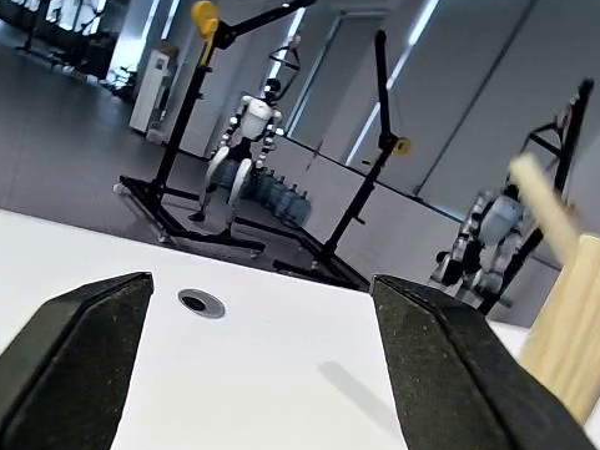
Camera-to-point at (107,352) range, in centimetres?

From where the picture was taken, the point at (107,352) is about 7.1 cm away.

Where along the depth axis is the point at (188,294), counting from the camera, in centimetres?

Relative to the camera, the point at (188,294) sits at a depth of 42.5 cm.

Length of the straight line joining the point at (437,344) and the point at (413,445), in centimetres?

A string stretched from the point at (437,344) to the point at (413,445) would measure 2.4 cm.

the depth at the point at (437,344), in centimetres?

Relative to the camera, the point at (437,344) sits at a depth of 6.8 cm.

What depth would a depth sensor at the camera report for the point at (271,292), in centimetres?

In camera coordinates, the point at (271,292) has a depth of 54.3 cm.

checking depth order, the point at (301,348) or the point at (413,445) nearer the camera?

Depth-wise, of the point at (301,348) and the point at (413,445), the nearer is the point at (413,445).

